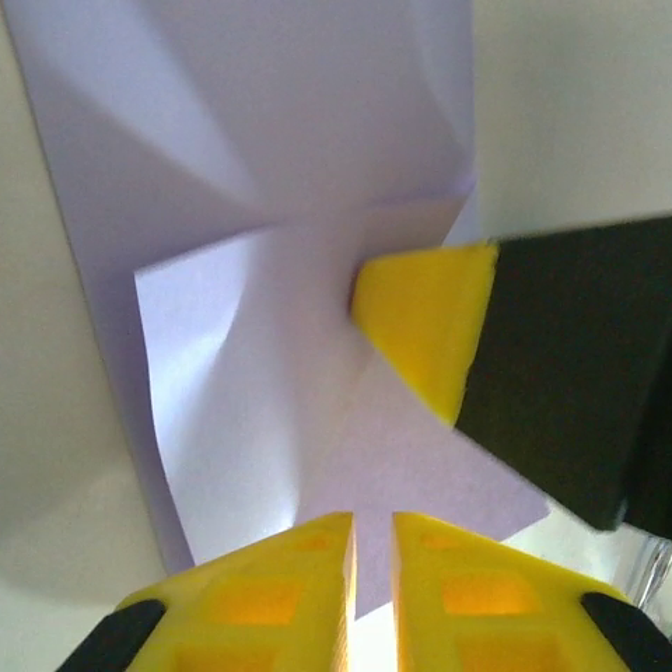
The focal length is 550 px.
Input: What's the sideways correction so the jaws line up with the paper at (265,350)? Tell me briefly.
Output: Just about 2.3 cm to the left.
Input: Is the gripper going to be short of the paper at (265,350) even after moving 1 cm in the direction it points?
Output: Yes.
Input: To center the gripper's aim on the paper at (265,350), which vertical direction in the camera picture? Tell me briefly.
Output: Should be up.
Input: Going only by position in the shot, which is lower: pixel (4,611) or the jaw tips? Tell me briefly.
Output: In the shot, pixel (4,611) appears lower than the jaw tips.
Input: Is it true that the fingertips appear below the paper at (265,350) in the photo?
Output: Yes.
